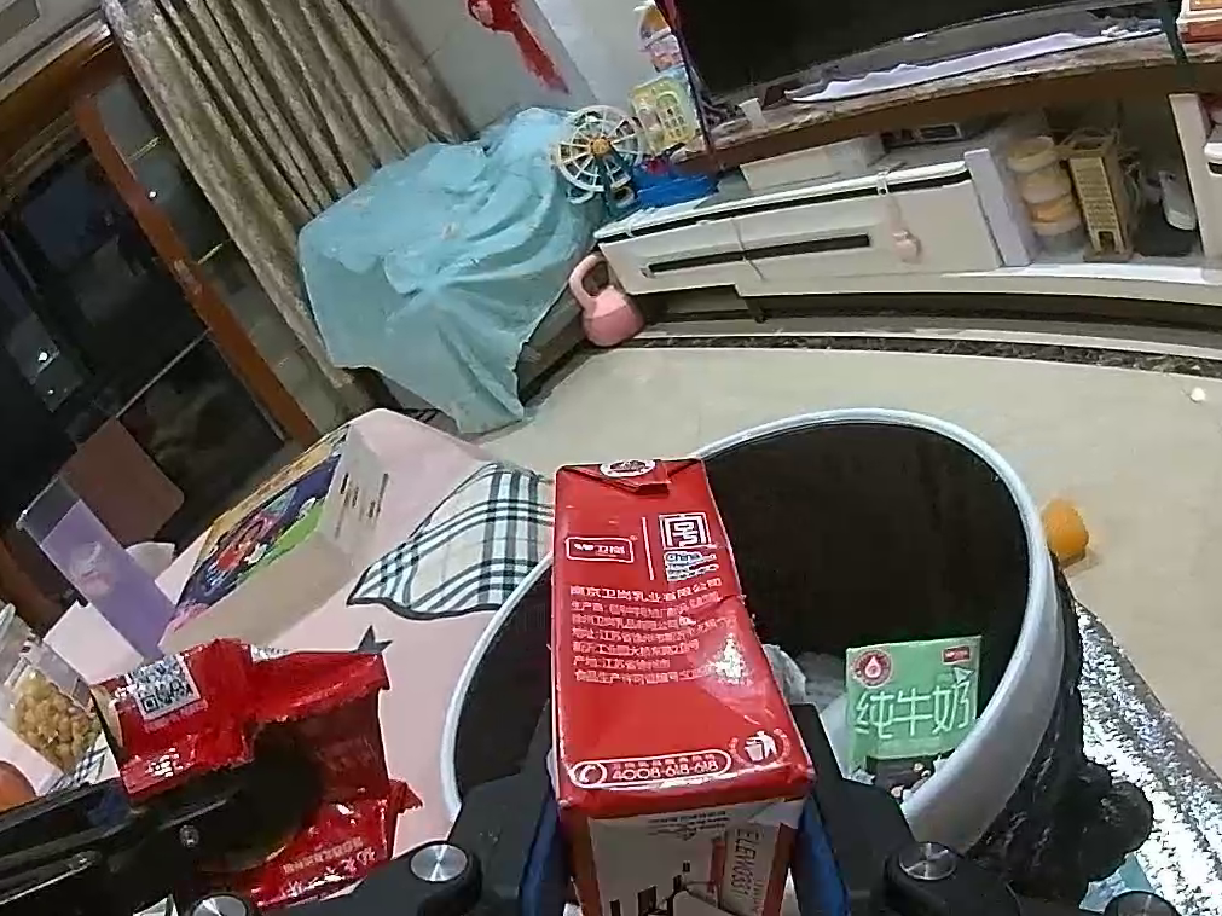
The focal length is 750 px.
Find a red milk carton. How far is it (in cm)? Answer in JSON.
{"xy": [681, 755], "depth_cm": 8.9}
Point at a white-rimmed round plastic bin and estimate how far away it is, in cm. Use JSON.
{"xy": [875, 526], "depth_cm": 27.9}
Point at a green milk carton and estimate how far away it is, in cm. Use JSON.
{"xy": [915, 690], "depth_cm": 22.7}
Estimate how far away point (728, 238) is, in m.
1.55
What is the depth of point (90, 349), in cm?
275.9
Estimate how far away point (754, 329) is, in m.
1.69
